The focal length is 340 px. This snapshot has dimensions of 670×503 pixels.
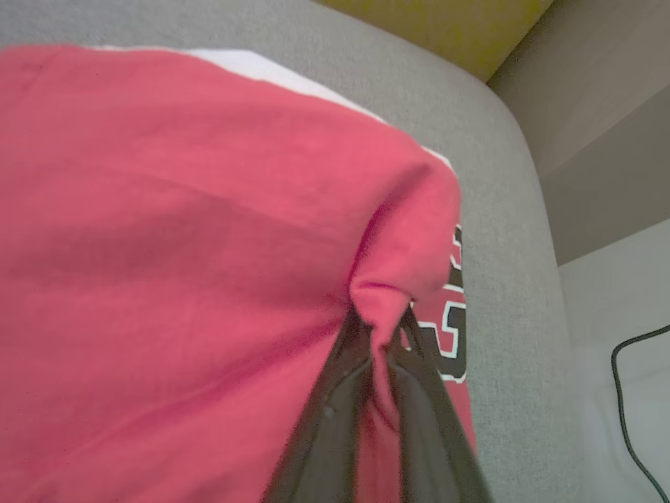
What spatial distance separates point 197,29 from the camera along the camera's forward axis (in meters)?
0.237

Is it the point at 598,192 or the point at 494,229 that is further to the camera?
the point at 598,192

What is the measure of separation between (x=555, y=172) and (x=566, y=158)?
0.020 metres

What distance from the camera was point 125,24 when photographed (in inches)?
8.60

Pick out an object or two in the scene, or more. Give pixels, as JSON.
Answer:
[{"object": "garment", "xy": [137, 245]}]

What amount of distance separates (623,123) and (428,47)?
0.708 ft

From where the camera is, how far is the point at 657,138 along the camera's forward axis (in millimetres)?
286

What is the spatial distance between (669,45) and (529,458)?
1.090 feet

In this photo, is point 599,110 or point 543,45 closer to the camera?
point 599,110

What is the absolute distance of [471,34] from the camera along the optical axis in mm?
374

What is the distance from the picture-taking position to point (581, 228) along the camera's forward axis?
0.467 m

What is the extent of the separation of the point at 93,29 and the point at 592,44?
0.397m

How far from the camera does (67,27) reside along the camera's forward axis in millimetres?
204

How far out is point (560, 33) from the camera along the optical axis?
344 millimetres

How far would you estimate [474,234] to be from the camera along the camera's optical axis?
245mm

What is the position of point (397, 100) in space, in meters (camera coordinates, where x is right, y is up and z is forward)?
(0.050, 0.120, 0.280)

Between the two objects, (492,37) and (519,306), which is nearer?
(519,306)

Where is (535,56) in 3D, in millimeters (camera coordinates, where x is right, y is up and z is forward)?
(224, 219, 373)
